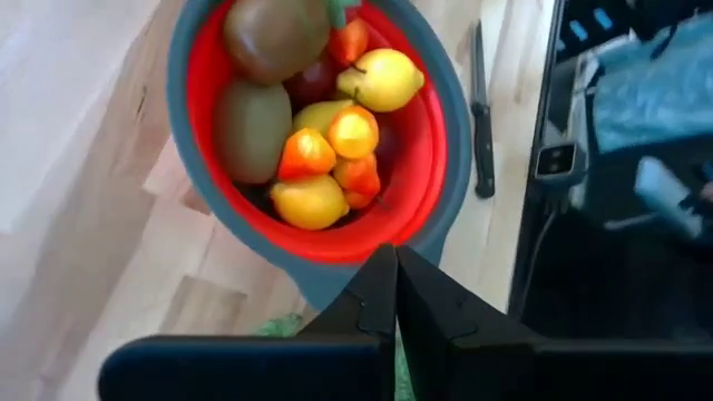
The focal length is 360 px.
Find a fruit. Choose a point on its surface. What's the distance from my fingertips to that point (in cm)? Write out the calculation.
Where the fingertips would meet: at (392, 267), depth ≈ 11.0 cm
Fruit: at (382, 81), depth ≈ 24.6 cm
Forward = object depth − fingertip depth = 24.6 − 11.0 = 13.6 cm
Right of the fingertips ≈ 0.6 cm
Down from the fingertips ≈ -10.3 cm
Straight-line distance = √(forward² + right² + down²) = √(13.6² + 0.6² + (-10.3)²) = 17.1 cm
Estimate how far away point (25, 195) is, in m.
0.193
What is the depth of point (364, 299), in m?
0.071
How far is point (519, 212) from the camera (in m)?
0.425
